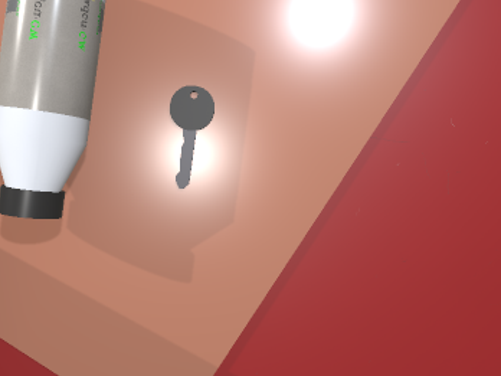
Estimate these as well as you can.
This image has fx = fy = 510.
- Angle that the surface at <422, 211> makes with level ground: 0°
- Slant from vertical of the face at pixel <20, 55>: 76°
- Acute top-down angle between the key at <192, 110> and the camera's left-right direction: 73°
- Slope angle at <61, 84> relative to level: 36°
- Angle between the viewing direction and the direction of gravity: 3°
